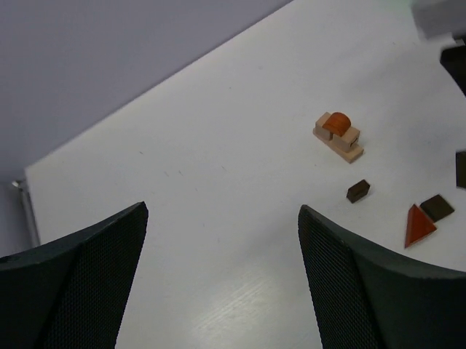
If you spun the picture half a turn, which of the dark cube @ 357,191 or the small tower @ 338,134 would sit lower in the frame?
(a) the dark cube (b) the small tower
(b)
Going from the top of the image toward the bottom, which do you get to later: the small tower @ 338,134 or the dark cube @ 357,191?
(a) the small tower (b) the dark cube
(b)
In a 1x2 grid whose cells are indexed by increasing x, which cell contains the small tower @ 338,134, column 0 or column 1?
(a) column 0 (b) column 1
(b)
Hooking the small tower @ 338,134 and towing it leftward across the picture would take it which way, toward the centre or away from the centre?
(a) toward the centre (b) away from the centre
(a)
